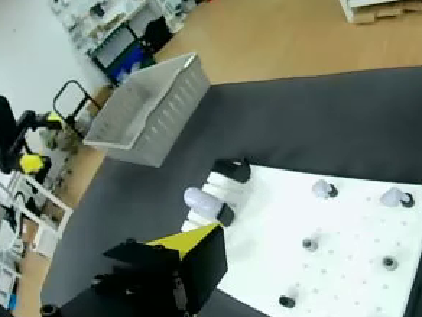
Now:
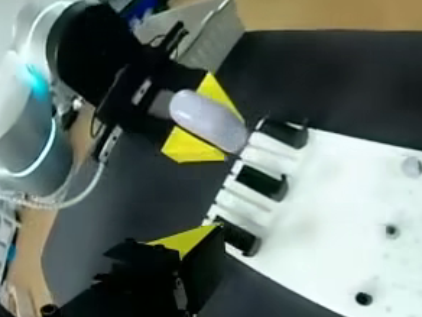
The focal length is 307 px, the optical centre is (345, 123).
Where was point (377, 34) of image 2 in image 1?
[314, 78]
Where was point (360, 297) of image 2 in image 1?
[283, 300]
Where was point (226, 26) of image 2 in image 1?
[193, 82]
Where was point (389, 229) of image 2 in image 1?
[308, 243]
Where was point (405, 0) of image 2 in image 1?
[376, 39]
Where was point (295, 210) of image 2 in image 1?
[238, 233]
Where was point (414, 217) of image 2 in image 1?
[330, 233]
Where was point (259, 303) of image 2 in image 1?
[213, 311]
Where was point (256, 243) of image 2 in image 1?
hidden
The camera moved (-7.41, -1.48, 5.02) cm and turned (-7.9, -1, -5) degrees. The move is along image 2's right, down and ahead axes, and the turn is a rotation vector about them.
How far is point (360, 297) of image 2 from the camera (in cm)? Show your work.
Match in image 1: (283, 300)
Lens distortion: too large to triangulate
Estimated depth: about 21.2 cm
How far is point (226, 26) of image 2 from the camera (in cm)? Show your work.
Match in image 1: (193, 82)
Lens distortion: too large to triangulate
Estimated depth: about 49.1 cm
